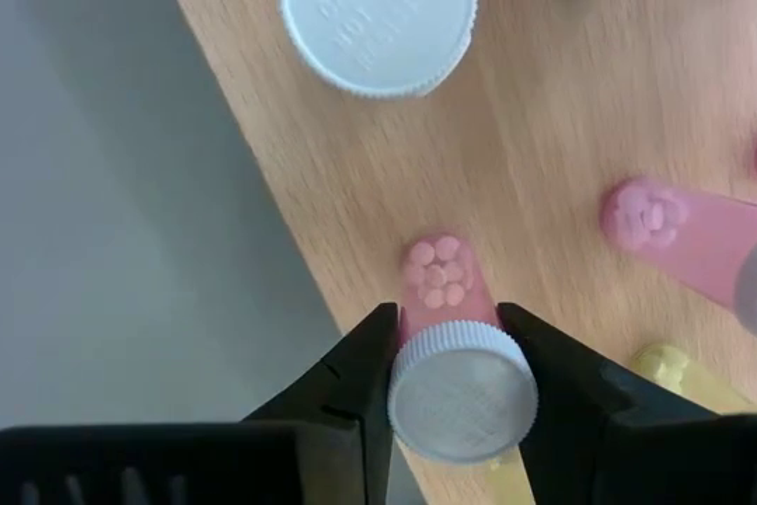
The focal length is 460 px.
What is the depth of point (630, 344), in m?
0.155
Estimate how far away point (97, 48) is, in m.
0.148
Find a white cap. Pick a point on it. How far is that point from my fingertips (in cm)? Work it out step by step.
Where the fingertips would meet: pixel (457, 328), depth ≈ 10.9 cm
White cap: pixel (463, 401), depth ≈ 7.8 cm
Ahead = object depth - fingertip depth = 7.8 - 10.9 = -3.1 cm
Right of the fingertips ≈ -0.2 cm
Down from the fingertips ≈ 0.7 cm
Straight-line distance = √(ahead² + right² + down²) = √((-3.1)² + (-0.2)² + 0.7²) = 3.2 cm
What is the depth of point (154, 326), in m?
0.178
